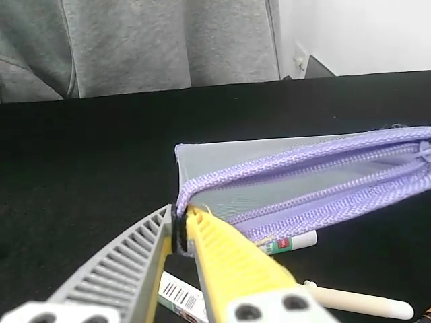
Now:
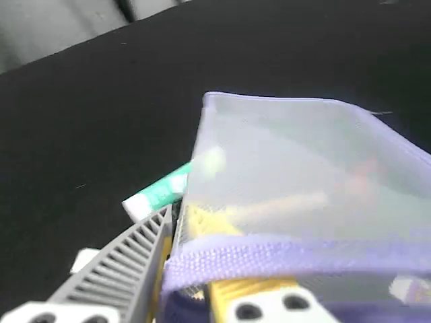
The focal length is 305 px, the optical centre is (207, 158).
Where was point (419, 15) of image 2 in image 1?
out of view
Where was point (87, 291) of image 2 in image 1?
on the gripper
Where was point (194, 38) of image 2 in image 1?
[305, 108]
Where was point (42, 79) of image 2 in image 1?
[161, 100]
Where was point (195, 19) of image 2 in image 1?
[309, 91]
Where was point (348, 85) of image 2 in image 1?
out of view
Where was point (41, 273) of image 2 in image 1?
hidden
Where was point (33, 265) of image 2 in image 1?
hidden
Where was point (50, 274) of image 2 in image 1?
hidden
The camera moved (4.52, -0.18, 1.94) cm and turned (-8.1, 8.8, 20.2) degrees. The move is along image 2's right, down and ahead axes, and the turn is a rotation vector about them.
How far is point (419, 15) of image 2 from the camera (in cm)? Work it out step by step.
Same point in image 1: out of view, so can't triangulate
Estimated depth: about 35.4 cm
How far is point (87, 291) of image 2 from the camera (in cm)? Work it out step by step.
Same point in image 1: it moves with the camera, so can't triangulate
Estimated depth: about 8.1 cm
